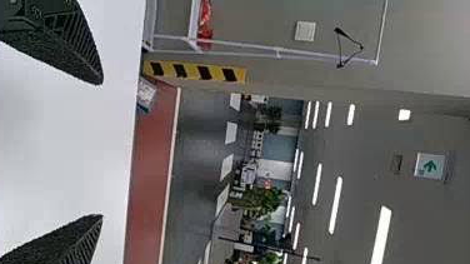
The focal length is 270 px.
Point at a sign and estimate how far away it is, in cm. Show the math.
Location: (430, 165)
Opposite edges: (429, 178), (431, 154)
Apparent size = sqrt((431 - 429)^2 + (178 - 154)^2) = 24 px
Physical size ≈ 22.0 cm
Depth = focal length * physical size / apparent size = 270 * 22.0 / 24 = 247.5 cm
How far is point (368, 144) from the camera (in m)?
4.574
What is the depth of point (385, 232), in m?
3.403
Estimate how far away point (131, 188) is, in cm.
242.3
